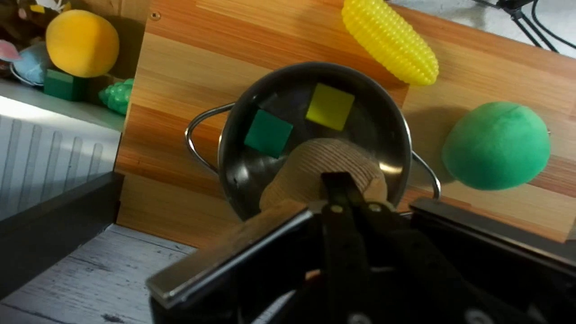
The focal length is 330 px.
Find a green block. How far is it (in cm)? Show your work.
Position in the image: (268, 133)
Opposite edges: (250, 125), (285, 143)
Apparent span = sqrt((285 - 250)^2 + (143 - 125)^2) = 39 px
True span: about 2.7 cm
Distance from the camera = focal length * true span / apparent span = 330 * 2.7 / 39 = 22.8 cm
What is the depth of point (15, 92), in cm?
32.9
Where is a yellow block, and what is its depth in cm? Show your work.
Position in the image: (330, 107)
Opposite edges: (310, 100), (348, 114)
Apparent span = sqrt((348 - 310)^2 + (114 - 100)^2) = 40 px
True span: about 2.9 cm
Distance from the camera = focal length * true span / apparent span = 330 * 2.9 / 40 = 23.9 cm
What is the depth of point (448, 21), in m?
0.275
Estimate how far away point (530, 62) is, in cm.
28.1
